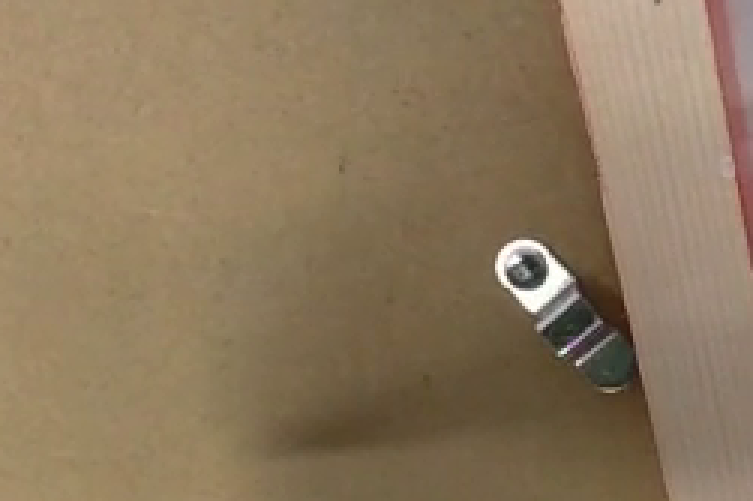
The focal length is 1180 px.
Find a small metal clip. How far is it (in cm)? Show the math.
Pixel: (532, 271)
Edge pixels: (507, 247), (626, 386)
Apparent size = sqrt((626 - 507)^2 + (386 - 247)^2) = 183 px
Actual size: about 2.5 cm
Depth = focal length * actual size / apparent size = 1180 * 2.5 / 183 = 16.1 cm
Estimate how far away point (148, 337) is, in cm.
17.8
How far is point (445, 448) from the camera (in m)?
0.17
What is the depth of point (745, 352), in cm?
14.5
